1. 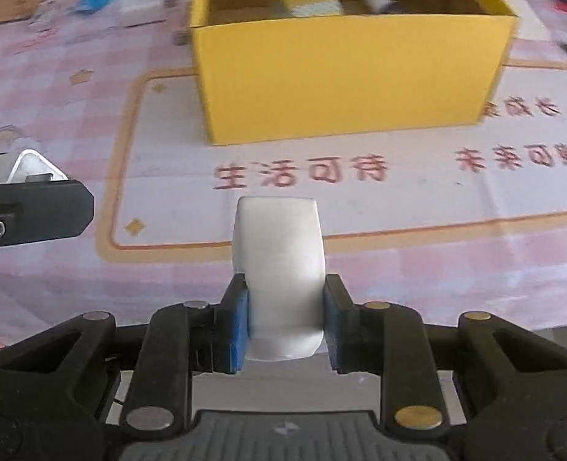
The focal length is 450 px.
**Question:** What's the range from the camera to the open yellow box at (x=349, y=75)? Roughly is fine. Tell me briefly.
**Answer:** 13 inches, roughly.

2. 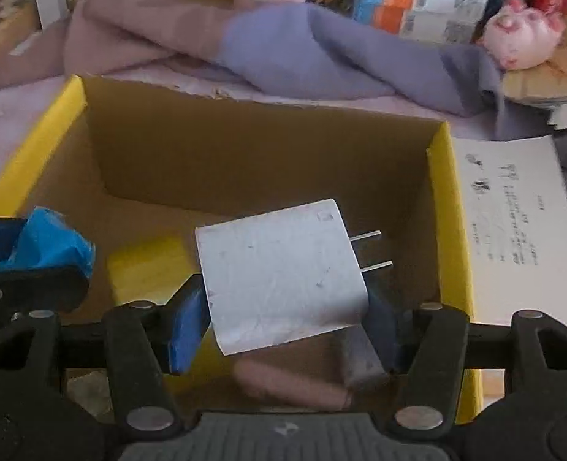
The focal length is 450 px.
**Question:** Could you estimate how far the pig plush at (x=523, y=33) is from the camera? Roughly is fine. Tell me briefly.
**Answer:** 16 inches.

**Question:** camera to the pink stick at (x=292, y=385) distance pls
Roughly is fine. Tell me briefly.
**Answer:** Maybe 10 inches.

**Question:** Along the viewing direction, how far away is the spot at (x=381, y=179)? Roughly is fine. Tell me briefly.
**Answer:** Around 12 inches.

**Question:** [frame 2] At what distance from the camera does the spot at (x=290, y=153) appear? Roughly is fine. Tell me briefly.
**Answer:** About 11 inches.

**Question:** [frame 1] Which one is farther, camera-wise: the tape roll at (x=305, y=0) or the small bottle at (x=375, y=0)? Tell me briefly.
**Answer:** Farther: the small bottle

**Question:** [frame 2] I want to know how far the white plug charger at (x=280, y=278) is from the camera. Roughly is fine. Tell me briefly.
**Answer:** Roughly 5 inches.

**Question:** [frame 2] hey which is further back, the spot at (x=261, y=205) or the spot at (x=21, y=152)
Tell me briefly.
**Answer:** The more distant is the spot at (x=261, y=205).

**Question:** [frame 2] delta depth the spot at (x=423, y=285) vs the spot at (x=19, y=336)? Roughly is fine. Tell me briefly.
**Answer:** The spot at (x=423, y=285) is farther by 7 inches.

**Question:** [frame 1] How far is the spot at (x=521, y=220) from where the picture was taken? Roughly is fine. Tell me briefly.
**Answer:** It's 13 inches away.

